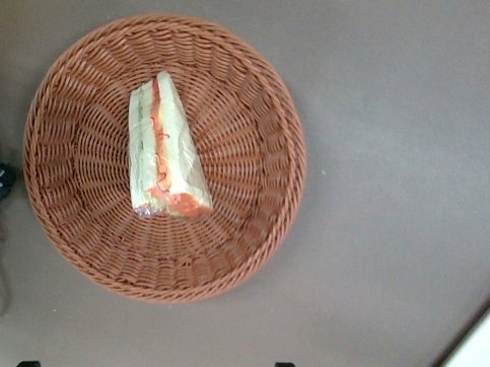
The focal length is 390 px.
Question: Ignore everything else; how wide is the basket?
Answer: 29.3 cm.

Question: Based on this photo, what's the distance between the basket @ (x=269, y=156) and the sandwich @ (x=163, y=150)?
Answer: 12.7 cm.

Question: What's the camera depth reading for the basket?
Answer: 41.9 cm.

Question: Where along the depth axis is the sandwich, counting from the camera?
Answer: 35.2 cm.

